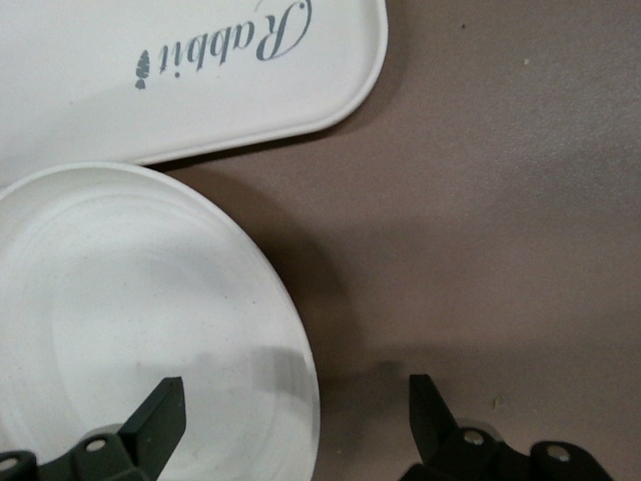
estimated 3D distance, the plate at pixel (130, 300) to point (34, 91): 11.5 centimeters
point (435, 85) depth (from camera): 14.9 centimeters
the tray at pixel (151, 90) depth estimate: 17.6 centimeters
